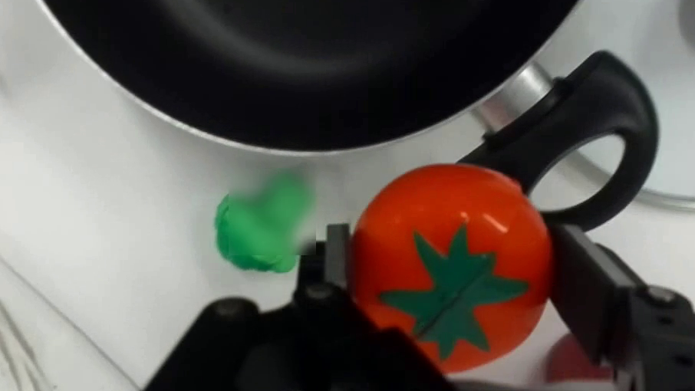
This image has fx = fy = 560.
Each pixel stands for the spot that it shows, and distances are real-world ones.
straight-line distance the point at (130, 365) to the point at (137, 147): 15.5 centimeters
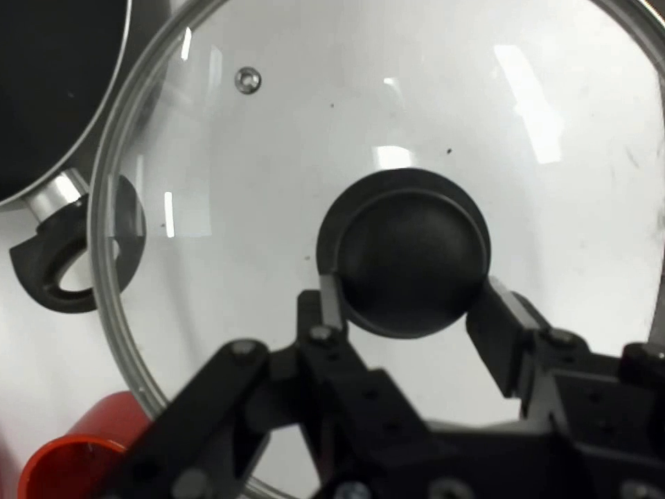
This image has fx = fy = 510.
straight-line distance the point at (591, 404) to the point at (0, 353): 41.7 centimeters
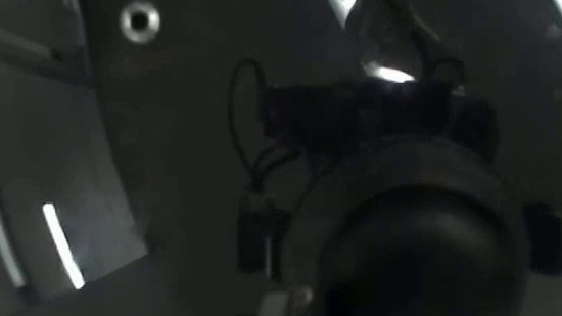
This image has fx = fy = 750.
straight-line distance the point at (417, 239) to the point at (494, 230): 1.8 centimeters
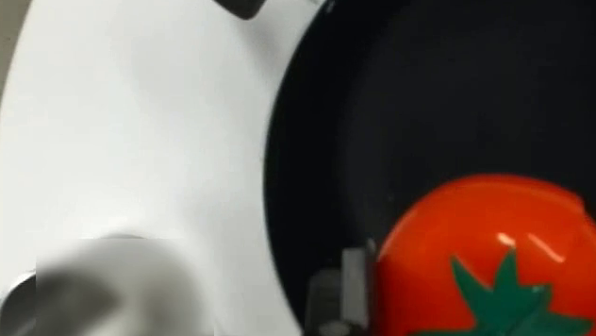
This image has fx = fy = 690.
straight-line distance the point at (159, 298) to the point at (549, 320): 26.3 centimeters
